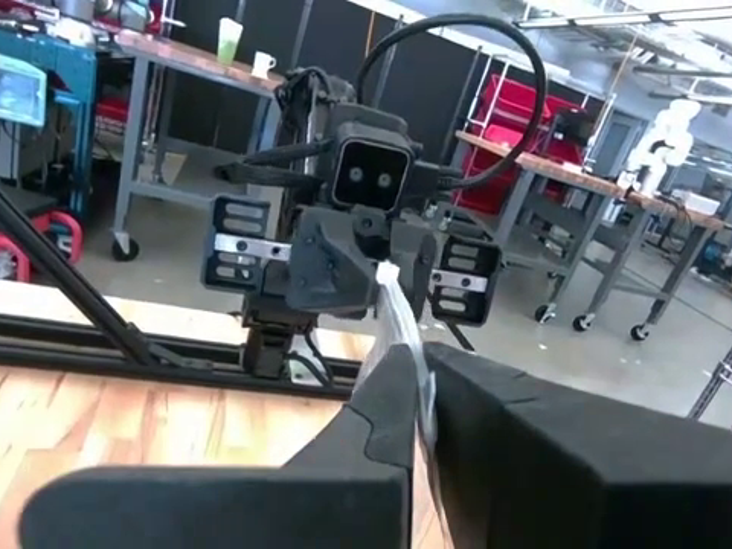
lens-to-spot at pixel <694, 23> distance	4.17 meters.
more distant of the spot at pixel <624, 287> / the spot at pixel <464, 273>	The spot at pixel <624, 287>.
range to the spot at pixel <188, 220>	3.05 meters.
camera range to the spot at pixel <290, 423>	0.58 meters.
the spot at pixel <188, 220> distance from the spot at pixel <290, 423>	2.72 meters.
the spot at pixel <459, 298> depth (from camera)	0.33 meters.
